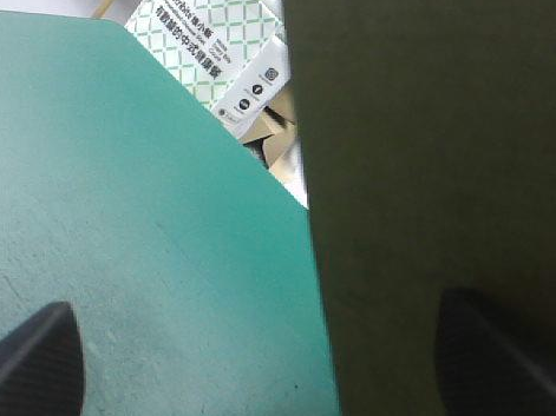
What's the spatial distance between the white bag at <203, 30> and pixel <216, 176> (inches)? -> 20.9
Is the white bag at <203, 30> nearer the camera than pixel <36, 218> is? (Y/N) -> N
I'd like the distance from the camera to pixel <294, 212>. Answer in inches. -> 33.0
Quick one: pixel <106, 410> nearer the lens than pixel <213, 68>? (Y/N) -> Y
Pixel <71, 87> or pixel <122, 70>, farther from camera? -> pixel <122, 70>
Distance between pixel <106, 410> and pixel <71, 87> please
Answer in inches. -> 16.6
